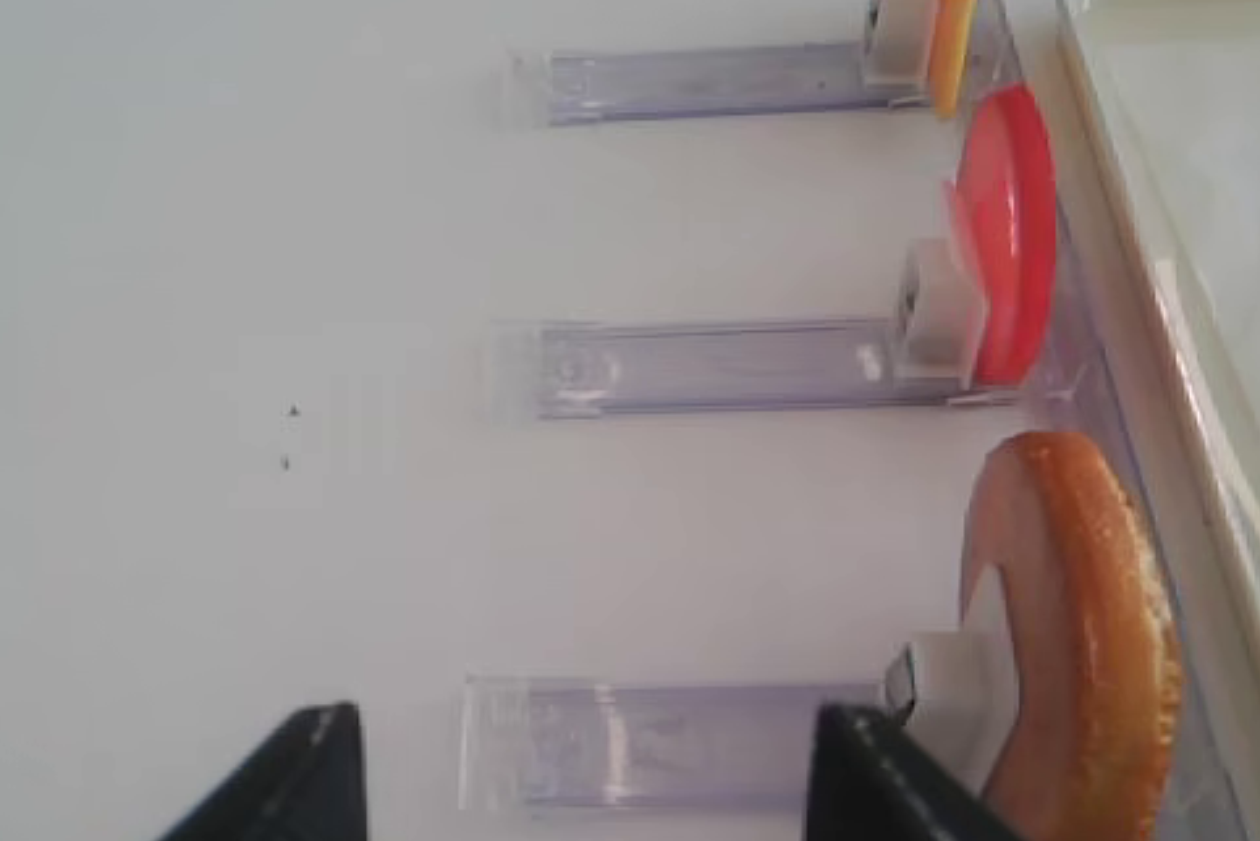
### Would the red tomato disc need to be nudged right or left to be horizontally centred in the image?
left

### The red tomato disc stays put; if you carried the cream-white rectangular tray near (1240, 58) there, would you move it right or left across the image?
left

